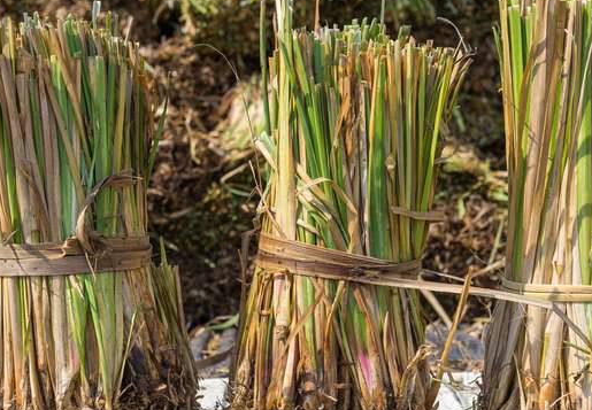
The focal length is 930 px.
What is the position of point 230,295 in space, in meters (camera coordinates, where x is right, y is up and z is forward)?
(-0.24, -0.33, 3.45)

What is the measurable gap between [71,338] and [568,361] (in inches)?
31.0

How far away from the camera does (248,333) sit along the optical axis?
1.56 m

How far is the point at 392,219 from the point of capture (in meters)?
1.50

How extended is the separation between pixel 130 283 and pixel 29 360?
0.20 meters

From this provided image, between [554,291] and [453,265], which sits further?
[453,265]

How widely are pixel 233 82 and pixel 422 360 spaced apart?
217cm

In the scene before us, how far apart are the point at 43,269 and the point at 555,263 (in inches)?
32.3

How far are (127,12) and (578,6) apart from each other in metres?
2.25

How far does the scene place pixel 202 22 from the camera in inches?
130

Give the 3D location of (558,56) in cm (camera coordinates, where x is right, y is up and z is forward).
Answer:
(42, 24, 148)

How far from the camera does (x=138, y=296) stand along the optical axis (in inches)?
61.7

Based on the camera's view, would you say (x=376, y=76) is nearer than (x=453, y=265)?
Yes

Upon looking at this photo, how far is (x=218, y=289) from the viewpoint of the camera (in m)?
3.42

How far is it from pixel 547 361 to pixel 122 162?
0.77m

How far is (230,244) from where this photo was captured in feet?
11.1

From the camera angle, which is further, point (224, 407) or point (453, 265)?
point (453, 265)

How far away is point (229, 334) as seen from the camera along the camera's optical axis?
329 cm

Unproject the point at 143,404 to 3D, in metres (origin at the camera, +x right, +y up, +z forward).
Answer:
(-0.25, -0.33, 1.54)

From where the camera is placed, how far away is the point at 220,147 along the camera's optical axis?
3.35 metres

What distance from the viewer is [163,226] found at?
3.35m
